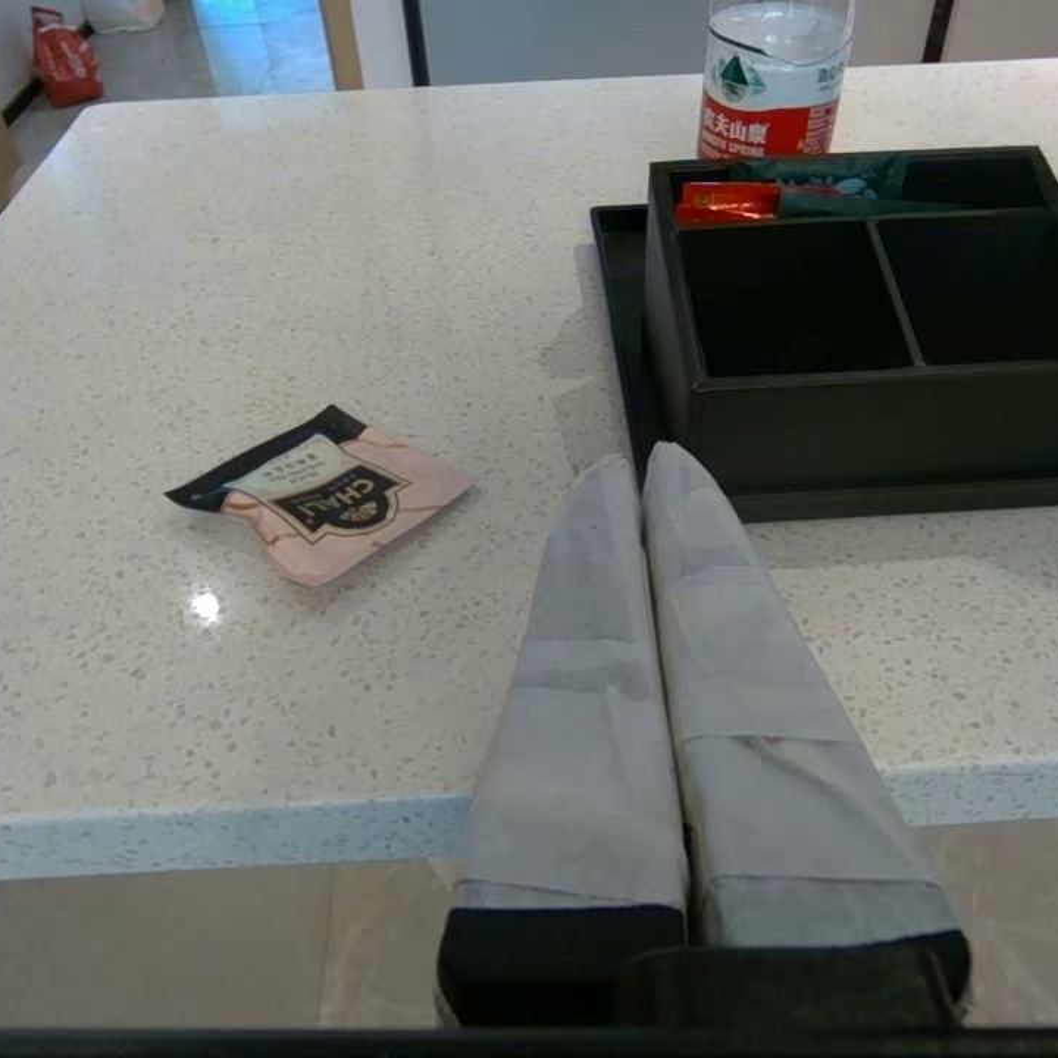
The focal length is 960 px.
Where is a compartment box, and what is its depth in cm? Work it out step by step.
Position in the image: (885, 347)
Edge pixels: (888, 214), (899, 480)
Span in pixels = sqrt((899 - 888)^2 + (480 - 214)^2) = 266 px
Physical span ≈ 9.9 cm
Distance from the camera = focal length * physical span / span in pixels = 960 * 9.9 / 266 = 35.7 cm
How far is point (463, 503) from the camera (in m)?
0.385
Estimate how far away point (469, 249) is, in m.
0.522
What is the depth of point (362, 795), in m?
0.295
